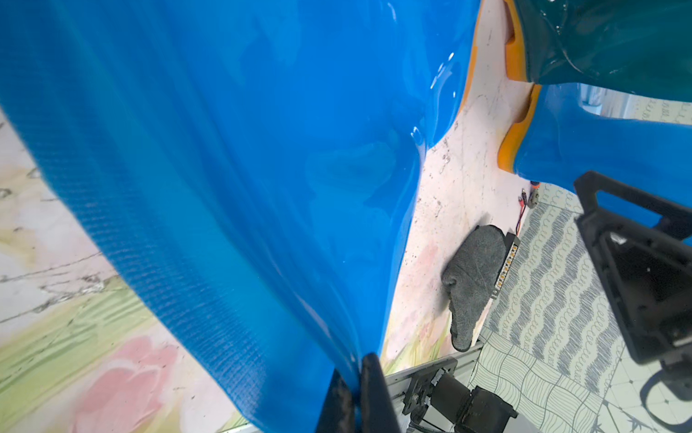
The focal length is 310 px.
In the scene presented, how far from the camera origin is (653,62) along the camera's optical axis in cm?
31.3

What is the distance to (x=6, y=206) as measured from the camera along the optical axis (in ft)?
0.446

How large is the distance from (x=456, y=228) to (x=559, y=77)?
235 millimetres

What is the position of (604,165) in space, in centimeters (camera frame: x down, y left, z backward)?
(-6.8, -36.5, -41.9)

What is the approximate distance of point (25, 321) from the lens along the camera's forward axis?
15.5 centimetres

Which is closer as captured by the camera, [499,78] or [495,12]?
[495,12]

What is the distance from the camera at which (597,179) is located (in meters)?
0.209

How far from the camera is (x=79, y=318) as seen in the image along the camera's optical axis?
0.170 metres

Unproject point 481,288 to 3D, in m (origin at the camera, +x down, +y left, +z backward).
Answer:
(0.103, -0.211, -0.480)

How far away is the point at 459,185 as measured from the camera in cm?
43.2

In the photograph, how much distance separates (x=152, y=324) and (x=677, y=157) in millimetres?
578

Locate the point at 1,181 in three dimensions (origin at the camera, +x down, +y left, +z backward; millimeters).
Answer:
(-14, 142, -132)

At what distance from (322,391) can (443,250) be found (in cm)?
33.3

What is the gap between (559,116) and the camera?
0.472 m

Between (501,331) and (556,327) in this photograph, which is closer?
(556,327)

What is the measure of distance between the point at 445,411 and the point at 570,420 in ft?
1.212

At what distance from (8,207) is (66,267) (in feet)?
0.115

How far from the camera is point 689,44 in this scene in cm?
28.7

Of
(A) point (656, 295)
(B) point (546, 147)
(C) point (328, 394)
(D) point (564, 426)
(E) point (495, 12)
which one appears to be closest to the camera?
(C) point (328, 394)

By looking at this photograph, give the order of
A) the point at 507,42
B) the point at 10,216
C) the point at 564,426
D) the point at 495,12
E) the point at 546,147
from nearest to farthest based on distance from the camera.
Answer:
the point at 10,216 < the point at 495,12 < the point at 507,42 < the point at 546,147 < the point at 564,426

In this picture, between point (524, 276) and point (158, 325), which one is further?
point (524, 276)

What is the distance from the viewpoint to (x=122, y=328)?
186mm

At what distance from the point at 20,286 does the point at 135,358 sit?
73mm
